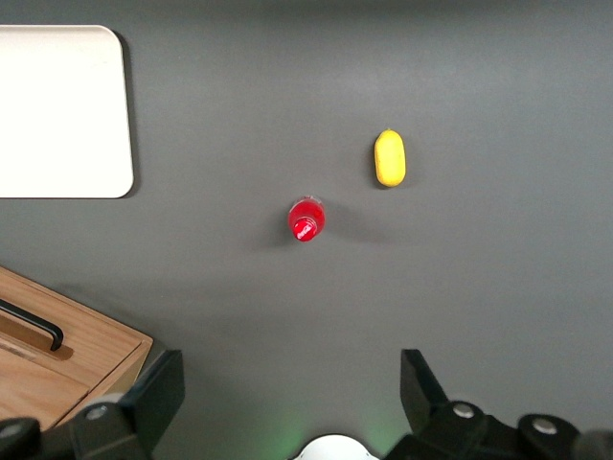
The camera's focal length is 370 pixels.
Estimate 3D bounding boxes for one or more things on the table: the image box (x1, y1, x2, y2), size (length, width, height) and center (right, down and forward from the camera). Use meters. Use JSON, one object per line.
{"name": "red bottle", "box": [288, 196, 326, 242], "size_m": [0.052, 0.046, 0.144], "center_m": [0.002, -0.022, 0.553]}

